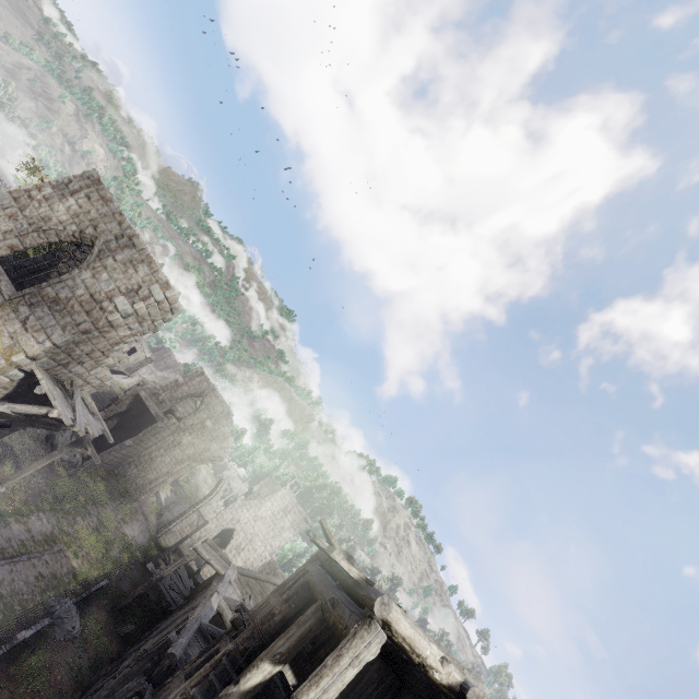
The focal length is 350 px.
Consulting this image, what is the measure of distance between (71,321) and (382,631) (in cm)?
1281

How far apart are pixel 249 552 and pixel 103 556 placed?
1315 cm

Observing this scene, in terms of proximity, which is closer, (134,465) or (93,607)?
(93,607)

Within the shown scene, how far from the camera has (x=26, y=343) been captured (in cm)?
1107

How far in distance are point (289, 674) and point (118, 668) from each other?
922 cm

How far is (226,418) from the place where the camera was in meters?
35.5

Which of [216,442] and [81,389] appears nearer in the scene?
[81,389]

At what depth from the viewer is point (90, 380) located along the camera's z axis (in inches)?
595

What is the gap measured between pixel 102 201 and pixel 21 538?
15.8 m

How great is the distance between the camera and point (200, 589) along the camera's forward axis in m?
21.6

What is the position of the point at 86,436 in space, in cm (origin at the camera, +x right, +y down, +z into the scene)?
(-1261, 417, 1678)

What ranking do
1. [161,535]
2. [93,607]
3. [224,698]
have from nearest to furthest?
[224,698], [93,607], [161,535]

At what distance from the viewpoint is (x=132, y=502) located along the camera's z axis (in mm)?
29594

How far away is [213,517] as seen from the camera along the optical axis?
104ft

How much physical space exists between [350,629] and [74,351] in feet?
41.8

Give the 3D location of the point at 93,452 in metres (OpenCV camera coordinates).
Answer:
(-12.13, 4.89, 16.55)

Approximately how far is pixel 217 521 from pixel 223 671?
88.1ft

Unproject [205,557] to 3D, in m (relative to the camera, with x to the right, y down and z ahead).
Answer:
(-8.53, 12.36, 20.77)

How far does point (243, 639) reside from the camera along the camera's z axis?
334 inches

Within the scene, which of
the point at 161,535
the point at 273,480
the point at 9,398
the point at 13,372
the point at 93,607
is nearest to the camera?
the point at 13,372

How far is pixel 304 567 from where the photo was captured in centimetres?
1126

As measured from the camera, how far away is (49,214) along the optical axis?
41.3 ft

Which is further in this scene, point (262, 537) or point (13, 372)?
point (262, 537)
